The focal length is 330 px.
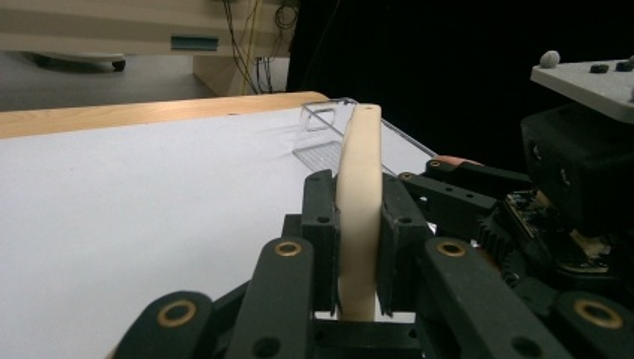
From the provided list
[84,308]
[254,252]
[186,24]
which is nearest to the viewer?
[84,308]

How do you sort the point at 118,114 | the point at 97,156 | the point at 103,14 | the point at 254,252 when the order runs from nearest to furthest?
the point at 254,252 → the point at 97,156 → the point at 118,114 → the point at 103,14

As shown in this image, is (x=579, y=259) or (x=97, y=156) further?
(x=97, y=156)

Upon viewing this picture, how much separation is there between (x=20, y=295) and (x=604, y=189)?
322 millimetres

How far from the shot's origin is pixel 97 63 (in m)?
1.846

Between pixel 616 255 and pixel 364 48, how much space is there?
1.432 meters

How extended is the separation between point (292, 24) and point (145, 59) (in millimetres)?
1050

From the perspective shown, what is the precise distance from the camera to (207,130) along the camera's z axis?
0.444m

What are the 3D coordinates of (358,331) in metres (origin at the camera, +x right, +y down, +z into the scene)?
(0.012, 0.044, 0.095)

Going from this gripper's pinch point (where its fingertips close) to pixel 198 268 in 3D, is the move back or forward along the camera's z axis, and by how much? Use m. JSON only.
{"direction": "forward", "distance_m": 0.157}

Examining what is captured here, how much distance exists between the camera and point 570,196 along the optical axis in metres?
0.107

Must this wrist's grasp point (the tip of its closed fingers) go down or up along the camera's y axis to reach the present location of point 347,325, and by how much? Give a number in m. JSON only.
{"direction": "down", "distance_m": 0.033}

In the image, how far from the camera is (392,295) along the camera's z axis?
8.1 centimetres

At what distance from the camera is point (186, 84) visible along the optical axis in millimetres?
1923

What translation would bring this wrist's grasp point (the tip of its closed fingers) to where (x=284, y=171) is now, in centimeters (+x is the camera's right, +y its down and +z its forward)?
(-5.2, -1.8, 30.3)

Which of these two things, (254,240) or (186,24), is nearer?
(254,240)

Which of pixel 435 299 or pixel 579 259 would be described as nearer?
pixel 435 299

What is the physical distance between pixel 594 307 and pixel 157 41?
5.193 feet

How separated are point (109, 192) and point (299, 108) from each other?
0.348 m

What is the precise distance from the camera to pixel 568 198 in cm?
10.8

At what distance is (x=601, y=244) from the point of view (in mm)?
106

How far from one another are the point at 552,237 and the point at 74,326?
27.4 centimetres

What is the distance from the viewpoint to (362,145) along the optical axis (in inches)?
4.38

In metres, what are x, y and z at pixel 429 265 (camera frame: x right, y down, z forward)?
(0.023, 0.018, 0.068)

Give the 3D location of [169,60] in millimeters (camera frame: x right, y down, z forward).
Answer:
(-985, -793, 2150)

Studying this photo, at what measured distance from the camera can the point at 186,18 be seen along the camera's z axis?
1.347 m

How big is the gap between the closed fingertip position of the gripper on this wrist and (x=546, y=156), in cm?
7.5
